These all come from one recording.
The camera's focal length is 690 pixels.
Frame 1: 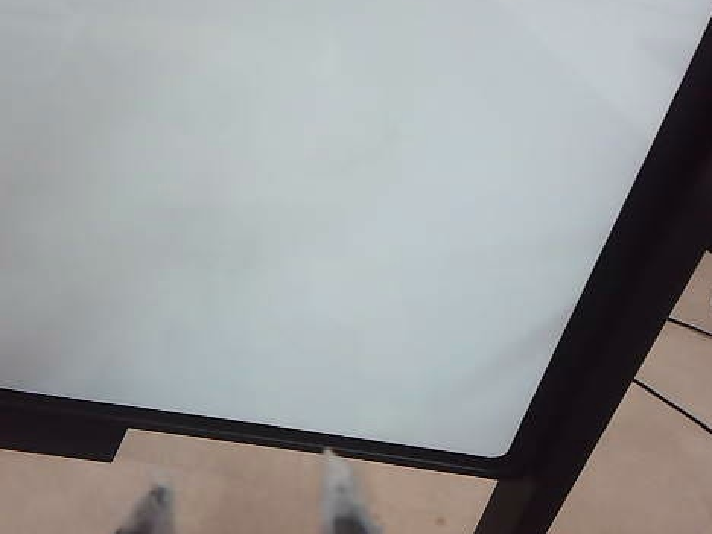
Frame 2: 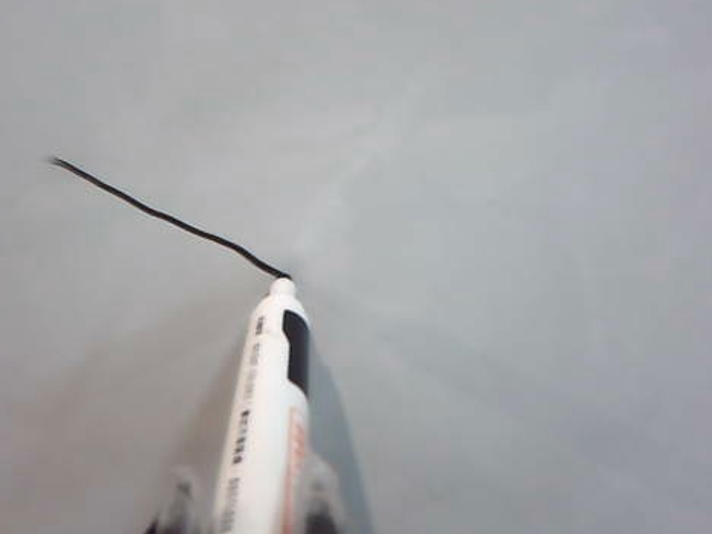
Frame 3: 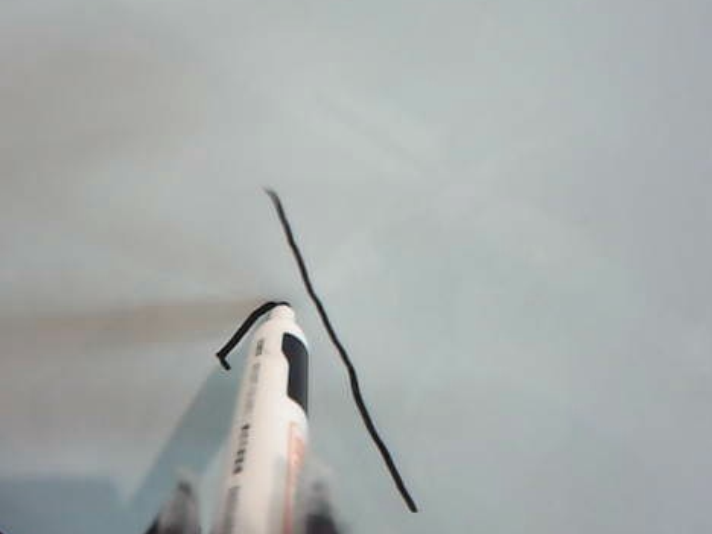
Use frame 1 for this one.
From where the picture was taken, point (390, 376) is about 364 millimeters away.
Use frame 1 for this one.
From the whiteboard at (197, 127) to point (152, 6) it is 50 millimeters.
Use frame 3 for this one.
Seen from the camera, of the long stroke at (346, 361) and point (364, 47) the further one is the long stroke at (346, 361).
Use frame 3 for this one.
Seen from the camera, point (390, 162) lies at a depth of 171 millimeters.
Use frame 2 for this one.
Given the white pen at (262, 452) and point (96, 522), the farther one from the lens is point (96, 522).
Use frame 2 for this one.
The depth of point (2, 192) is 201 millimeters.
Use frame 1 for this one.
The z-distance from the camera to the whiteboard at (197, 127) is 282 millimeters.
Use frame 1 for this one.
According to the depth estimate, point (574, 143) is 294 millimeters from the camera.
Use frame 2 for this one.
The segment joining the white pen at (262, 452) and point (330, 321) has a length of 89 millimeters.
